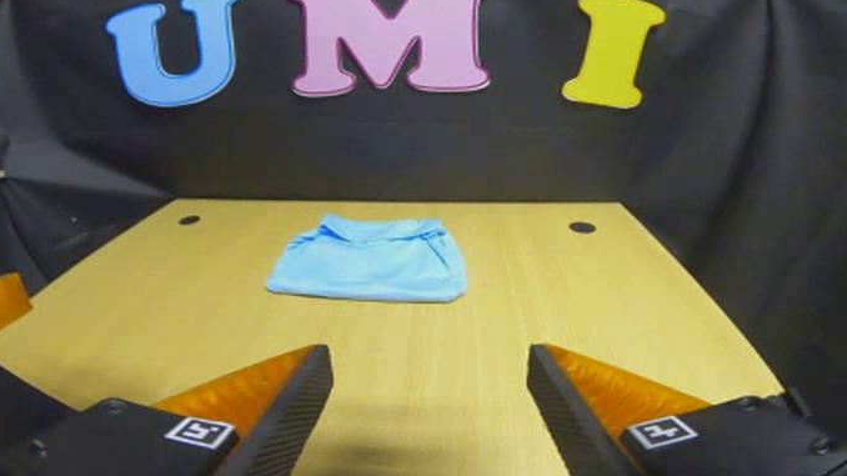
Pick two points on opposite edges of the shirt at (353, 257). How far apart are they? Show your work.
Real span ≈ 32.2 cm
Endpoints: (283, 254), (465, 263)
Apparent span = √((465 - 283)² + (263 - 254)²) = 182 px
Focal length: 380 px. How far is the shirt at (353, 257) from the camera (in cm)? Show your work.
Depth = focal length · real span / apparent span = 380 · 32.2 / 182 = 67.2 cm
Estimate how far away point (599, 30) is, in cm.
55.7
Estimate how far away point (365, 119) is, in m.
0.725
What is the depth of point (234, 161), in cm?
80.1
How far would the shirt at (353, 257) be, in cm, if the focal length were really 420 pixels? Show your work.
Depth = focal length · real span / apparent span = 420 · 32.2 / 182 = 74.3 cm
